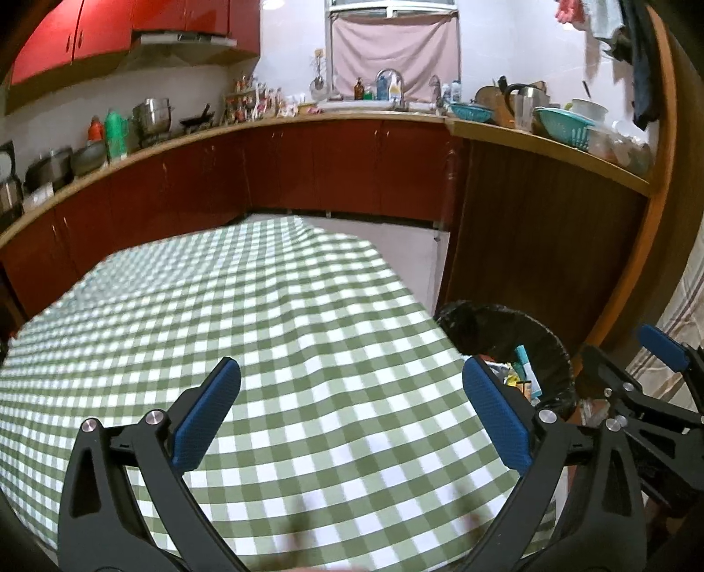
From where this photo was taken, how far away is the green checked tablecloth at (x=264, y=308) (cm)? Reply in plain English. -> The range from the camera to the green checked tablecloth at (x=264, y=308) is 29.2 centimeters.
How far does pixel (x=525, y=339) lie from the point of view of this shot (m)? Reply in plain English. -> Pixel (x=525, y=339) has a depth from the camera of 0.368 meters.
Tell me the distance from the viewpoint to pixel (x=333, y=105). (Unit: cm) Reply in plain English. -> In camera coordinates, pixel (x=333, y=105) has a depth of 183.2 centimeters.
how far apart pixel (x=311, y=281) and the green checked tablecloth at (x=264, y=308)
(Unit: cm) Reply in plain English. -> The direct distance between pixel (x=311, y=281) and the green checked tablecloth at (x=264, y=308) works out to 6.7 centimeters.
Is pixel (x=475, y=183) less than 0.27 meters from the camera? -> Nope
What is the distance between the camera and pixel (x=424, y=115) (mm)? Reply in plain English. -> From the lens, pixel (x=424, y=115) is about 1330 millimeters away.
